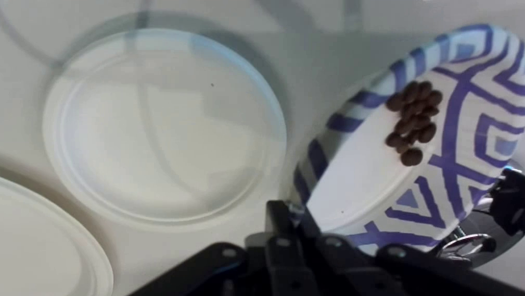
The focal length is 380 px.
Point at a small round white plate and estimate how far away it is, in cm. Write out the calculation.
Pixel: (164, 129)
Endpoints: (43, 128), (284, 128)
Size in pixels = 284 - 43 = 241 px
Physical size ≈ 14.5 cm
Depth = focal length * physical size / size in pixels = 380 * 14.5 / 241 = 22.9 cm
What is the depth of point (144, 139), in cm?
24.4
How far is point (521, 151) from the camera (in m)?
0.259
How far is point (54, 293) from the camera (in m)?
0.352
